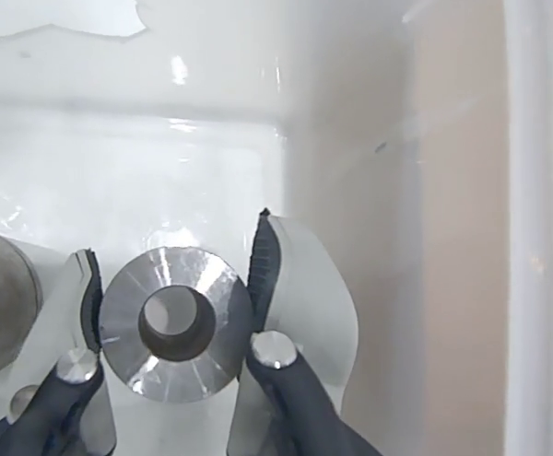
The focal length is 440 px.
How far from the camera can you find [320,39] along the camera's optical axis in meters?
0.125

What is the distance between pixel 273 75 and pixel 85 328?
0.097 m

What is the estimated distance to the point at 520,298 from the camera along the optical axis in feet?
0.276

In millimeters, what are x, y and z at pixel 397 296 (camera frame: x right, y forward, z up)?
(29, 113, -17)

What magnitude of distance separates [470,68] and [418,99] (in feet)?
0.051

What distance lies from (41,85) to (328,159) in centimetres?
10.0

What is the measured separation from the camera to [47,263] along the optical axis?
145mm

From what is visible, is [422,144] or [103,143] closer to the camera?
[422,144]

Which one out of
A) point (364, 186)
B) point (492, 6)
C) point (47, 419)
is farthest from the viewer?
point (364, 186)

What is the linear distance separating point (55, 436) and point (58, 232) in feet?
0.313

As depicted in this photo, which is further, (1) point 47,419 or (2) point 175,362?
(2) point 175,362

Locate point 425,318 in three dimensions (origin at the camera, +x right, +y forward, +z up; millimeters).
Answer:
(32, 103, -20)

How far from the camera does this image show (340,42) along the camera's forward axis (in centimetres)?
12.5

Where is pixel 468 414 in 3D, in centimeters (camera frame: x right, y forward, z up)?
(3.7, 8.8, -3.6)

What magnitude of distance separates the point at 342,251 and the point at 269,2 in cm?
7.3

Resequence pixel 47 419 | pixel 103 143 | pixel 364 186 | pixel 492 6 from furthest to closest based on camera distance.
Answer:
pixel 103 143, pixel 364 186, pixel 492 6, pixel 47 419

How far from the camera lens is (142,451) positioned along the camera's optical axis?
0.150 m

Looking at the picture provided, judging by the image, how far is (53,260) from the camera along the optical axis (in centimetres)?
14.6

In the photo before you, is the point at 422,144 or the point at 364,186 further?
the point at 364,186

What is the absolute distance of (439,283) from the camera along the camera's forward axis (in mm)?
100

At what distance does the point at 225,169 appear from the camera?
16.9 centimetres

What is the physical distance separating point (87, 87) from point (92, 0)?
47mm

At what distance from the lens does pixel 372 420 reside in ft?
0.385
